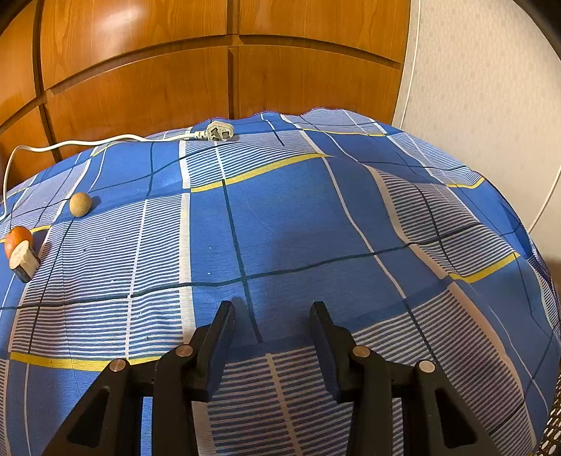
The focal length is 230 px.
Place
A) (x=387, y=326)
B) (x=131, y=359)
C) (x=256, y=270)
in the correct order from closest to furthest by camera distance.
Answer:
(x=131, y=359) < (x=387, y=326) < (x=256, y=270)

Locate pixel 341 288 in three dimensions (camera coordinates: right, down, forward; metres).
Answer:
(0.037, 0.036, 0.131)

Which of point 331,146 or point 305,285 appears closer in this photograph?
point 305,285

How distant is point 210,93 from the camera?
33.4 centimetres

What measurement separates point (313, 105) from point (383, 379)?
459 mm

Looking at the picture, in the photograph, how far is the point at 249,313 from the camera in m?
0.116

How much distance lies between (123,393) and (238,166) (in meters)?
0.198

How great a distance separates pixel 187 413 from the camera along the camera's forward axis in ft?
0.141

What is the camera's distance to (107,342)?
0.089m

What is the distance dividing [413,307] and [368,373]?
0.258 ft

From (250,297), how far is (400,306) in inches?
3.65

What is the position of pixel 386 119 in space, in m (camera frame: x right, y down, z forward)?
(0.263, -0.272, 0.479)

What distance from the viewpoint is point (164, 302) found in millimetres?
114

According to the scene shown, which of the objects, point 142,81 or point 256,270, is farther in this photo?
point 142,81

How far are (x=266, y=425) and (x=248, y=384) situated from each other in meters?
0.022

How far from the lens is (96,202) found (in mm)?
184

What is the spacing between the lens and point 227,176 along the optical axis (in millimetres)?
208

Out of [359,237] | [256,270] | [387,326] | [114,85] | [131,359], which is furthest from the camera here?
[114,85]

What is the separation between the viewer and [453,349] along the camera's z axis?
0.094 meters

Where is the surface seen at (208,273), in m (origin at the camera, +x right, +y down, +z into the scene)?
(-0.044, 0.028, 0.133)

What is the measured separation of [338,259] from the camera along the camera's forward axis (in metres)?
0.149

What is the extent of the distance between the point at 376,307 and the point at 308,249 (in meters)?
0.059

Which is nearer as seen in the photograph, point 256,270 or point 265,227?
point 256,270
